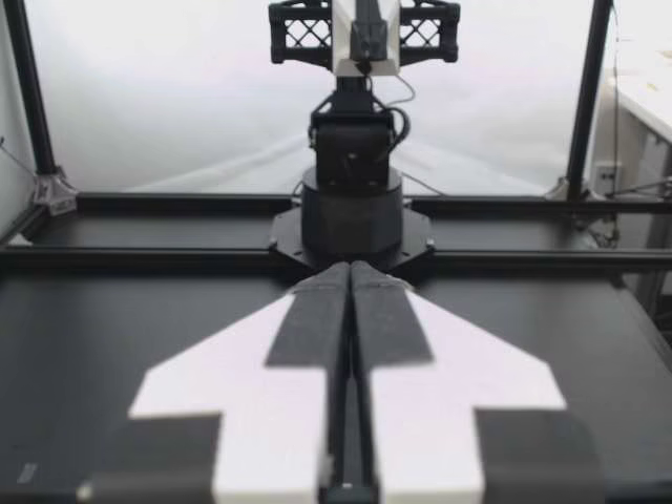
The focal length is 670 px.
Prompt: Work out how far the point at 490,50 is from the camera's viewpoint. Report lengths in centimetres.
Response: 98.3cm

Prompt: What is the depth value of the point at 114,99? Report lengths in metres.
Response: 1.012m

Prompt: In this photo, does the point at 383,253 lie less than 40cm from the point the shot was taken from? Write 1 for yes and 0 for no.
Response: 0

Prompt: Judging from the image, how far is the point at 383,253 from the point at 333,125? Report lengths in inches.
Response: 6.2in

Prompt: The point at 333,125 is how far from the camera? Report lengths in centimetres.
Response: 73.8cm

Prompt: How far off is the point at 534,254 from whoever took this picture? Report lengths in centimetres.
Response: 80.2cm

